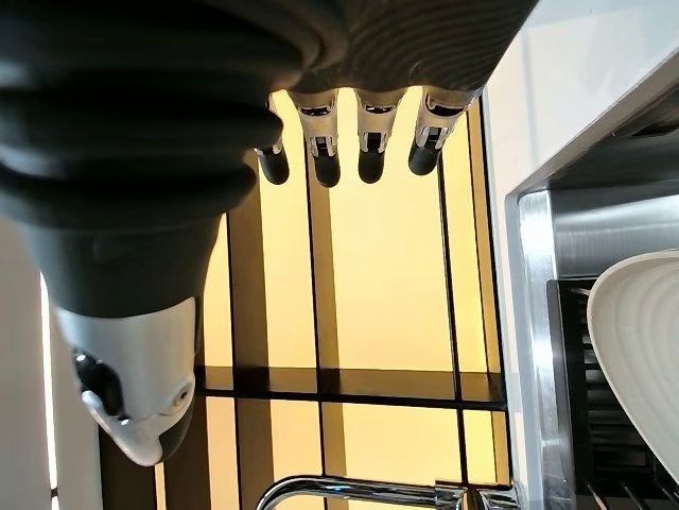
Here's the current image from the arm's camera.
Operator: quick check: the surface at (594,55) or the surface at (415,61) closer to cam?
Robot: The surface at (415,61)
Operator: Please determine whether the surface at (605,115) is closer to the camera than the surface at (44,259). (yes/no)
Robot: No
Operator: Report the depth value at the surface at (360,106).
Robot: 12.5 cm
Operator: Which has the larger depth value, the surface at (577,374) or the surface at (142,445)?
Robot: The surface at (577,374)
